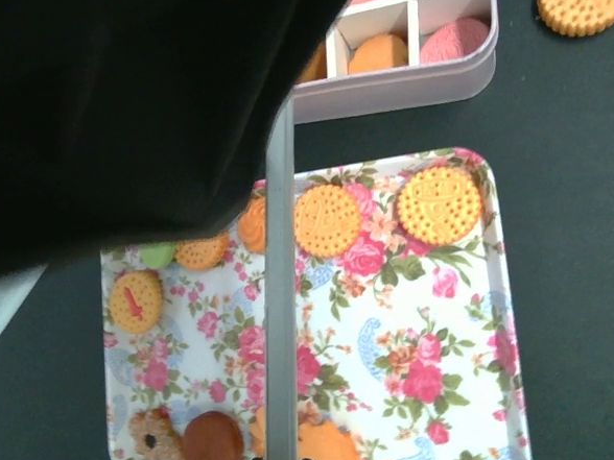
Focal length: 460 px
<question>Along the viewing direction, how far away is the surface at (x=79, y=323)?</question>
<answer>0.384 metres</answer>
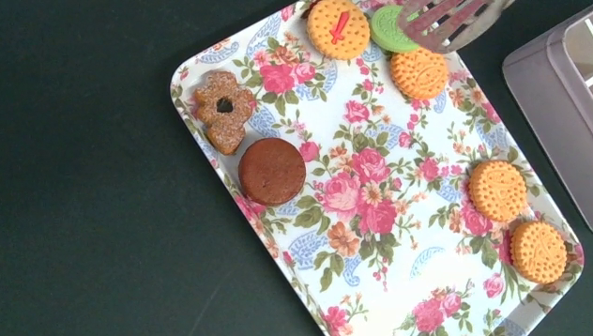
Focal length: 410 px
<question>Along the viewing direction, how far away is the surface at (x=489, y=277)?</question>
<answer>0.324 metres</answer>
